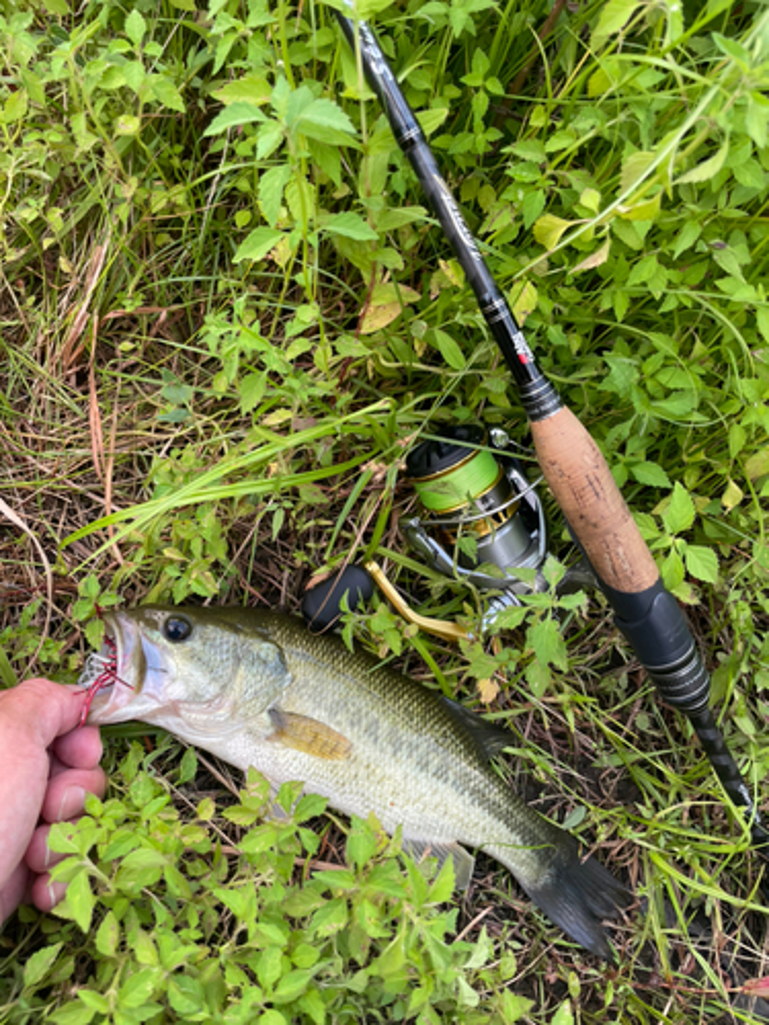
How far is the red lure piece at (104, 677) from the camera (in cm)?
40.6
